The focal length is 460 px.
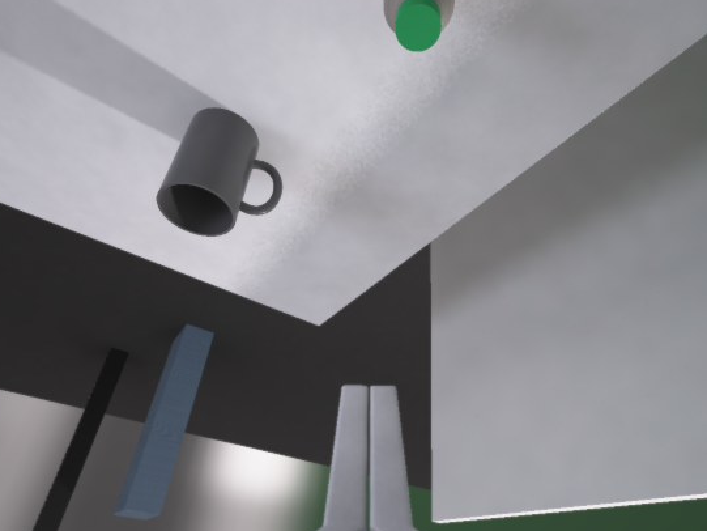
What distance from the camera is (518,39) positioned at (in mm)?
403

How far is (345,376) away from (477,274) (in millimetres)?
2080

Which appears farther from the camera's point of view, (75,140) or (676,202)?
(676,202)

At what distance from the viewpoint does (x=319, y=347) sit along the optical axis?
260.2cm

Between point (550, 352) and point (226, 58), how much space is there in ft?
2.028

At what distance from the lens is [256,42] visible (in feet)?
1.410

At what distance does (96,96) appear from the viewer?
19.41 inches

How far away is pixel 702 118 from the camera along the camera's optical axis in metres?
0.668

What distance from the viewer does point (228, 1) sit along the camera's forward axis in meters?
0.405

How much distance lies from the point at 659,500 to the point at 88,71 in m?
0.784

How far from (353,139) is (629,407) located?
1.619 feet

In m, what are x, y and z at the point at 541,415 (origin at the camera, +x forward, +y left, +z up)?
(0.687, -0.294, -0.234)

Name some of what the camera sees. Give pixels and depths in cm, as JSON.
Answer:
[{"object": "mug", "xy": [217, 169], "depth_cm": 44.2}]

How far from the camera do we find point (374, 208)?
0.583 metres

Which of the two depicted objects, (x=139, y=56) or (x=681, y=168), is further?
(x=681, y=168)

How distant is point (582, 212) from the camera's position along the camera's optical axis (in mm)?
788

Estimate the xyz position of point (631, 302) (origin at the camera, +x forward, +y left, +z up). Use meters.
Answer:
(0.639, -0.401, -0.055)
